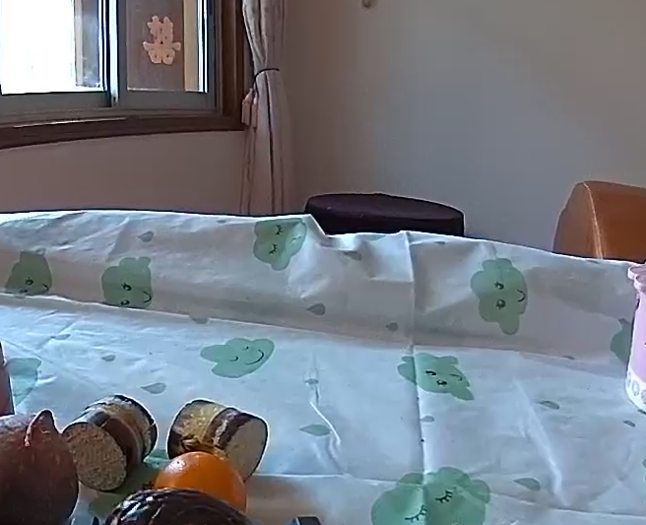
Q: How far away from the viewer does the spot at (98,482) sit, in centimetres? Digits only.
A: 22.4
Q: At what distance from the camera does the spot at (549,376) appear, in centimetres? Digits only.
A: 38.6
Q: Compute the depth of the spot at (621,149) in camera coordinates. Give it in centimetres. Digits only.
A: 222.2
